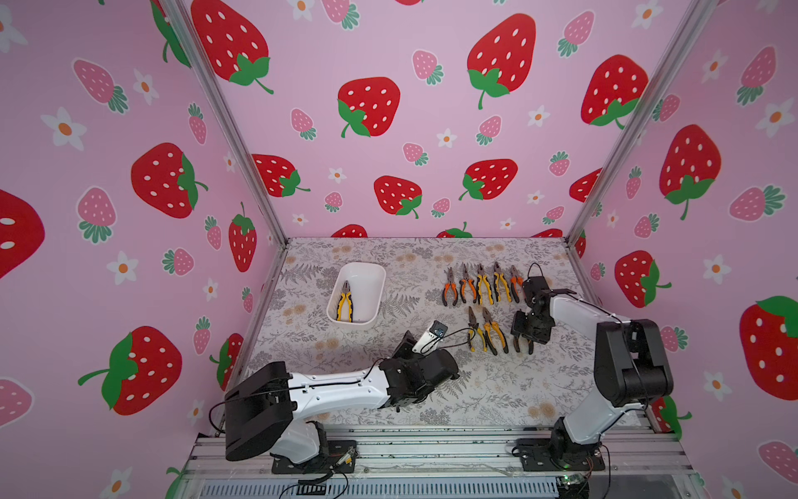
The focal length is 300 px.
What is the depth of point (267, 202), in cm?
110.2
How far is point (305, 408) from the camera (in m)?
0.443
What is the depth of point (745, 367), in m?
0.610
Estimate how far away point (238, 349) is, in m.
0.969
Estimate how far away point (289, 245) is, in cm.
122.7
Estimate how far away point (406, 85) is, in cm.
84.0
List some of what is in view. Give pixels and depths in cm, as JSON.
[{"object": "orange black pliers in box", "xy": [462, 283], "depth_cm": 108.8}, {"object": "white plastic storage box", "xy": [366, 280], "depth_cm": 109.1}, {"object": "aluminium rail frame", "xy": [423, 463], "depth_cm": 74.6}, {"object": "yellow black combination pliers", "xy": [346, 294], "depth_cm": 104.8}]
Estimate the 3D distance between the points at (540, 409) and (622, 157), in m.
0.809
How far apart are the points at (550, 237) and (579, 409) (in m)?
0.809
